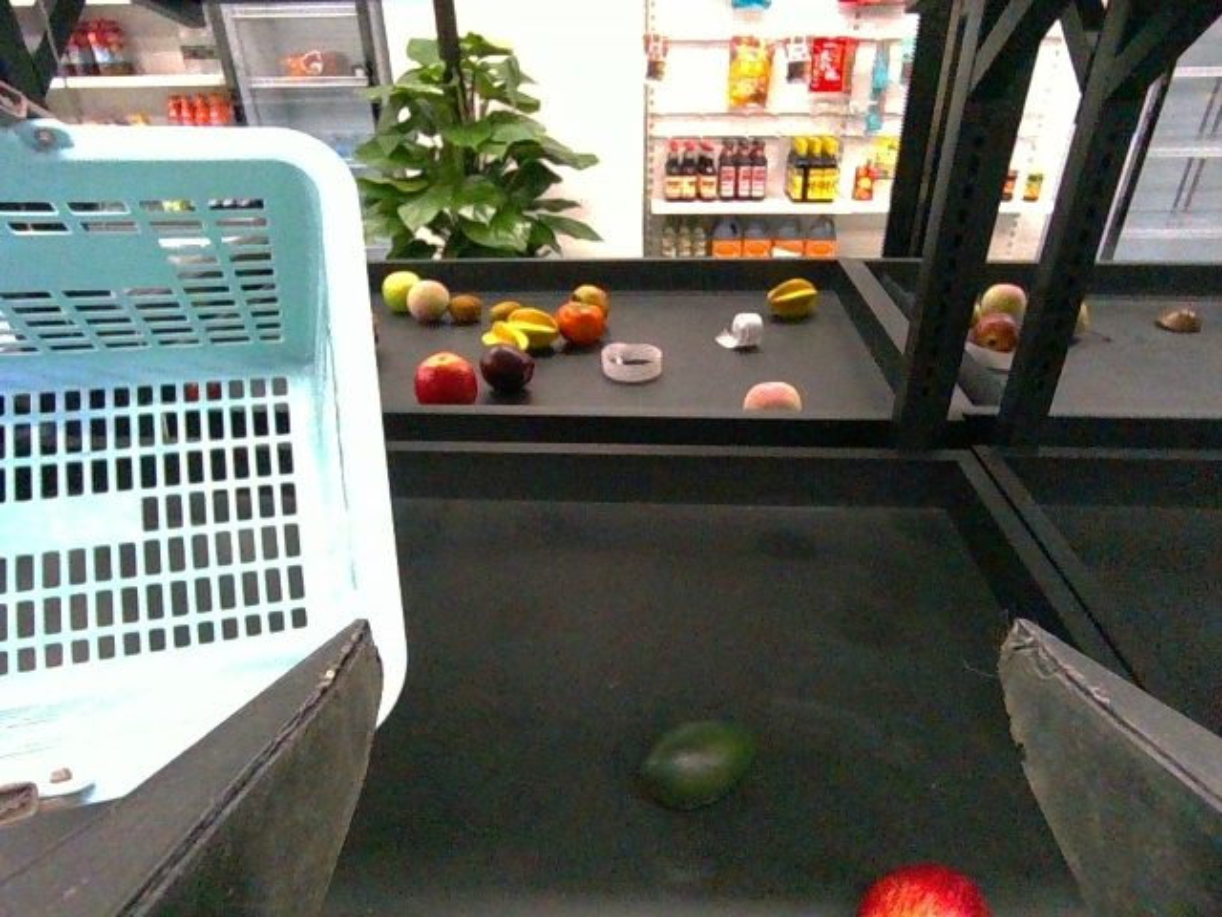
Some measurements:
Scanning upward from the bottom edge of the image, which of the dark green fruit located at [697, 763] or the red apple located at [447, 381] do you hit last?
the red apple
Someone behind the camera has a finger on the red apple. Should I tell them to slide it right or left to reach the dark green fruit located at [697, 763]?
right
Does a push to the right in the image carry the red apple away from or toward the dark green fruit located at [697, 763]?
toward
